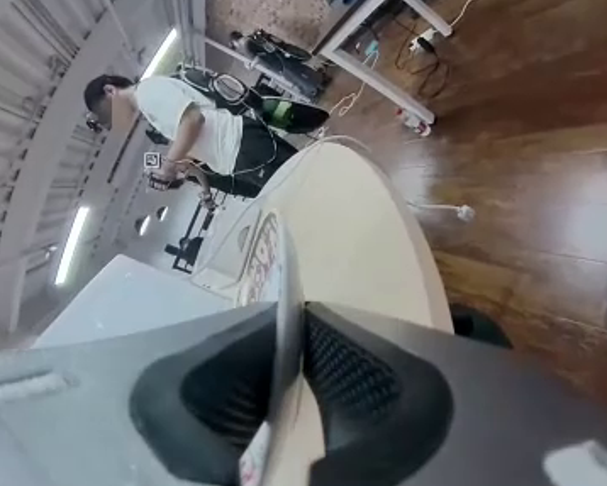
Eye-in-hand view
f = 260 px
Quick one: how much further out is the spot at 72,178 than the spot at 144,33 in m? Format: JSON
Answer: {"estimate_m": 0.44}
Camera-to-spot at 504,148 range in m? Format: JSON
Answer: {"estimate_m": 0.77}
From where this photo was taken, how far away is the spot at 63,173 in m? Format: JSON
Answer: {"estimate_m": 2.63}
